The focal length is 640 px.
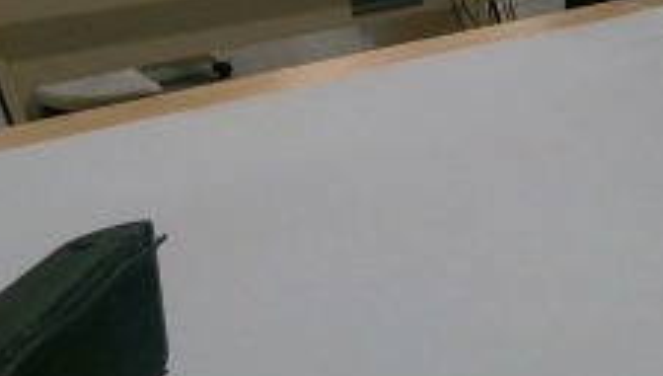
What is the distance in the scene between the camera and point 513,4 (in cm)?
180.4

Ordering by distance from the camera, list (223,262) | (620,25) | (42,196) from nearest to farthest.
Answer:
(223,262)
(42,196)
(620,25)

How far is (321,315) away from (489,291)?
69 millimetres

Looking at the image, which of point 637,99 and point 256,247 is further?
point 637,99

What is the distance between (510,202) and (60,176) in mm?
250

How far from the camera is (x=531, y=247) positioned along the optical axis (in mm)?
282

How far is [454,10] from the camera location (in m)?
1.735

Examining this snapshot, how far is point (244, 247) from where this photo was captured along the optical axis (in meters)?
0.302

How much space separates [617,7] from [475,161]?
0.433 m

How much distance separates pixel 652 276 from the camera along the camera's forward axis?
0.839 feet

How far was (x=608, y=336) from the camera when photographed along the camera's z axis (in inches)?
9.00

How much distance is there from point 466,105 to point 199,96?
218mm

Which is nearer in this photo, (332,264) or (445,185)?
(332,264)

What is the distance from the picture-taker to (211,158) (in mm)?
384

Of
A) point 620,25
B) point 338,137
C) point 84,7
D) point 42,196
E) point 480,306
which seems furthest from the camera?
point 84,7

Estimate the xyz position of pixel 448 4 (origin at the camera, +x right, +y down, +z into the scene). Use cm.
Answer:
(31.8, -49.3, 172.2)

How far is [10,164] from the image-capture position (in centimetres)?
39.6

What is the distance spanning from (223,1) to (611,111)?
1219 mm

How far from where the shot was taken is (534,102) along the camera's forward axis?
42.0 cm

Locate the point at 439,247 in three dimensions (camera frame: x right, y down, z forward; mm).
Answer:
(50, 27, 288)

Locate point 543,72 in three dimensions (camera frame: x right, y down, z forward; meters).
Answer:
(0.157, -0.085, 0.465)

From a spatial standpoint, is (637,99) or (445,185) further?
(637,99)

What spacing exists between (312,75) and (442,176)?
0.237 m
